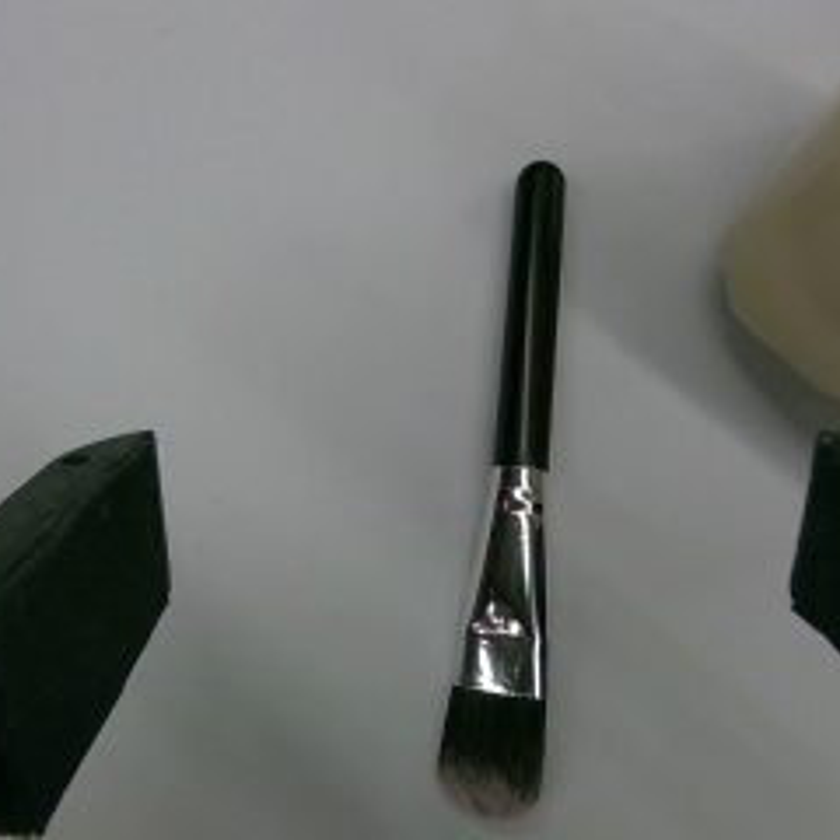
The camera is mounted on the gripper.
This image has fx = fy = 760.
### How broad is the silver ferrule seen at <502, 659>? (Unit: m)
around 0.014 m

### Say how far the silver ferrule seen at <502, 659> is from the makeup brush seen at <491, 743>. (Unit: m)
around 0.016 m

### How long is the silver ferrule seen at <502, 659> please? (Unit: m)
around 0.045 m

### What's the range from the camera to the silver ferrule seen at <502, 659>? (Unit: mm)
around 150 mm

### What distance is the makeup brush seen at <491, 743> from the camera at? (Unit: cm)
around 14.5 cm

